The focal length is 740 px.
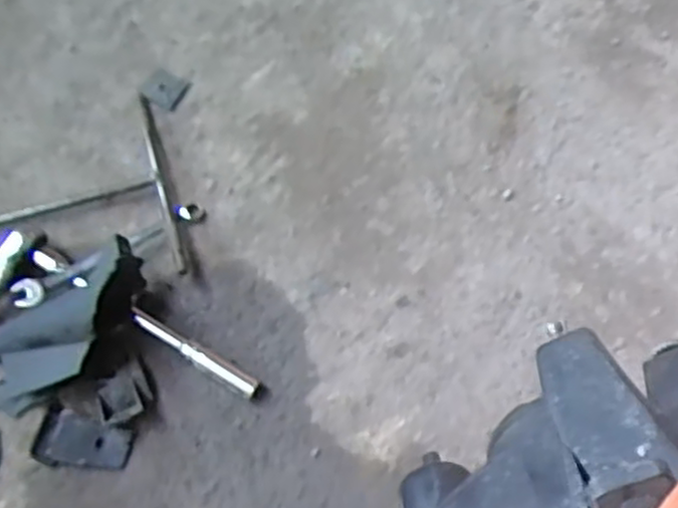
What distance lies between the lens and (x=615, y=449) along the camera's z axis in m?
0.266

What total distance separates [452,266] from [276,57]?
25.7 cm

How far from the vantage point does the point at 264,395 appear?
0.577 metres

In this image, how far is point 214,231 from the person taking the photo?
2.062 feet

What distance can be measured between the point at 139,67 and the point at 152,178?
117mm

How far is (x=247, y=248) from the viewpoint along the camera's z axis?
62.2 centimetres

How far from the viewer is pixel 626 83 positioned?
0.684 metres

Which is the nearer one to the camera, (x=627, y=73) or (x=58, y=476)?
(x=58, y=476)

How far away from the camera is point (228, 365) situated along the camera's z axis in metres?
0.580

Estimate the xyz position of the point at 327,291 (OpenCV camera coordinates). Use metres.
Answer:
(-0.009, 0.031, 0.607)

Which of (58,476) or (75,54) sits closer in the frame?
(58,476)

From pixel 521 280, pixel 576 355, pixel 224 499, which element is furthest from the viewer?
pixel 521 280

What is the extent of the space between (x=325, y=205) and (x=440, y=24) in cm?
22.1

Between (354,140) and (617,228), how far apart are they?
24.1 cm

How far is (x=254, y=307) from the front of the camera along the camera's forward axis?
23.83 inches

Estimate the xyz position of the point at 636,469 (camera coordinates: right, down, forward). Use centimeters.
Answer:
(8.5, 6.2, 21.0)

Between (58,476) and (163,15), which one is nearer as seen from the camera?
(58,476)

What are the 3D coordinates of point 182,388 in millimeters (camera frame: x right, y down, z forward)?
(-119, 102, 575)

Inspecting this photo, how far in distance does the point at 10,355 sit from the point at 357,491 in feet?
0.903

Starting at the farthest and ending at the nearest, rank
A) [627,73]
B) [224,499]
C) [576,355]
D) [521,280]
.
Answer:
[627,73]
[521,280]
[224,499]
[576,355]

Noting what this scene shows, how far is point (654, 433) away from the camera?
0.265m

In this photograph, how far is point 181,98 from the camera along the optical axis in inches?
26.73

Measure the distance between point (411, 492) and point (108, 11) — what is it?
0.556 m
